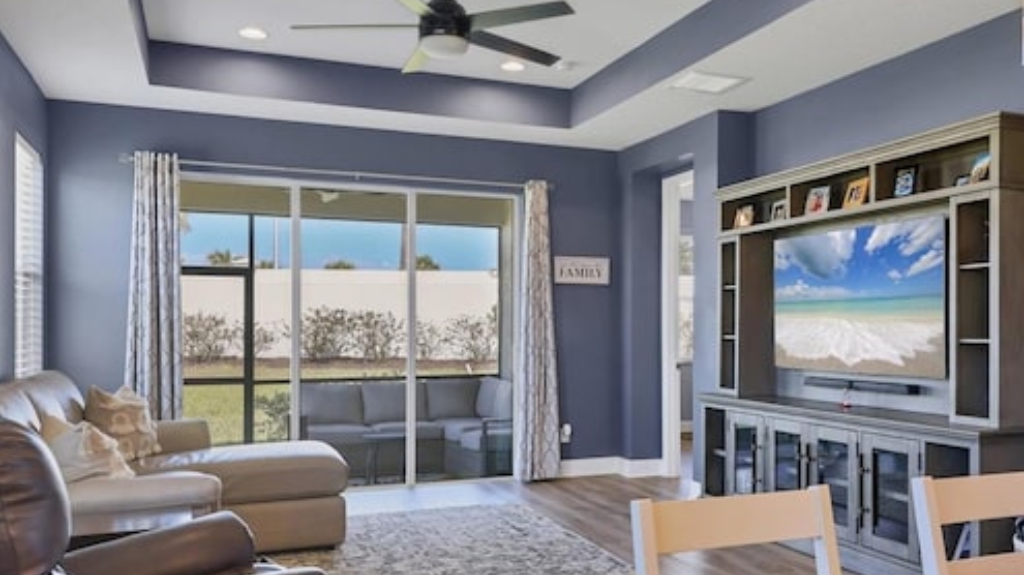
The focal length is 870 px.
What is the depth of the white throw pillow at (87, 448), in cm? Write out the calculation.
Edge pixels: (41, 417), (134, 475)
Physical size ~ 44.7 cm
Size in pixels = sqrt((134 - 41)**2 + (475 - 417)**2) = 110 px
Depth = focal length * physical size / size in pixels = 870 * 44.7 / 110 = 353.5 cm
